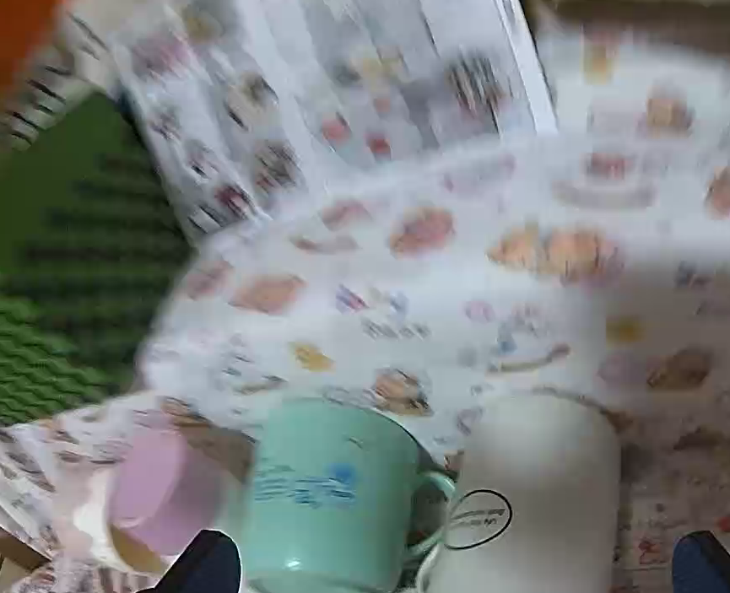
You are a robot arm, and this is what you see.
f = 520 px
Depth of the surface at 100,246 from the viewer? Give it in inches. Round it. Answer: The depth is 10 in.
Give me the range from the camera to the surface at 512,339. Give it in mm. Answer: Looks like 198 mm.
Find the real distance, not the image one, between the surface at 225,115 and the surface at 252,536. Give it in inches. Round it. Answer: 9 in or so.
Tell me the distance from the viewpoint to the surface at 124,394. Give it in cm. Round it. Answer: 27 cm.
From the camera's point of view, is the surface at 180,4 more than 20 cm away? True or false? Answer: true
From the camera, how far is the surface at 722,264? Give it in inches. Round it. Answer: 6 in, roughly.
